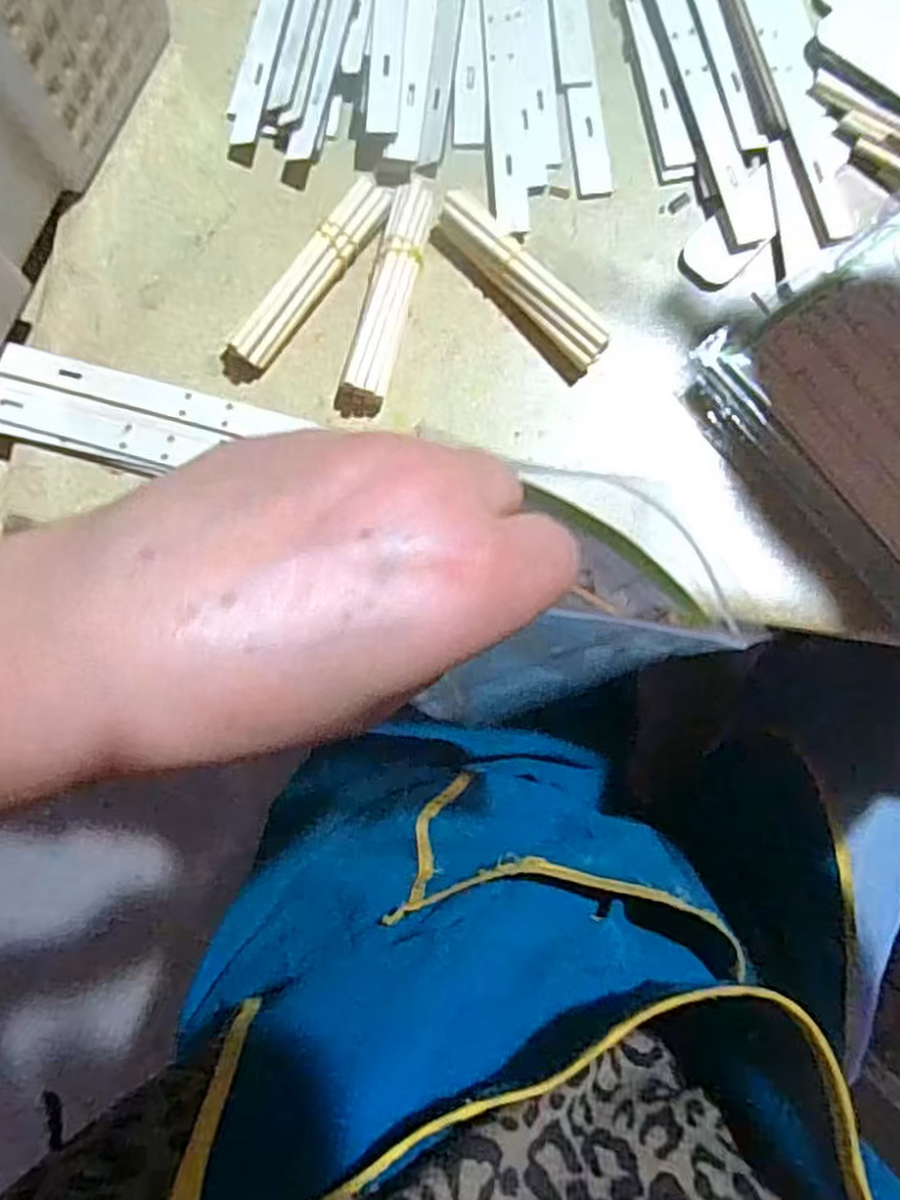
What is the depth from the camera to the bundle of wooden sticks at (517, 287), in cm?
36.0
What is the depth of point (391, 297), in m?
0.35
